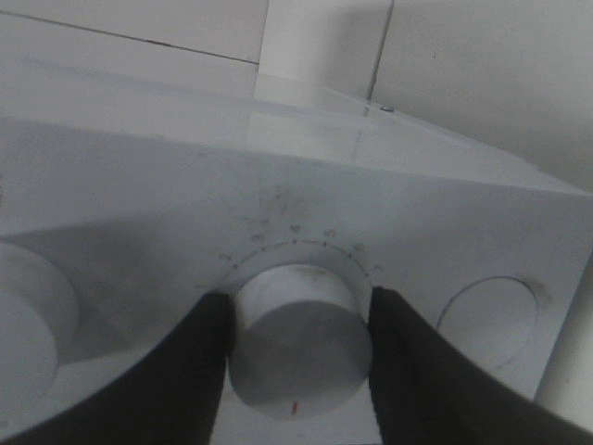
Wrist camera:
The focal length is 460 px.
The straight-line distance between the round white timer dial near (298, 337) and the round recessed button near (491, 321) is 6.8 centimeters.
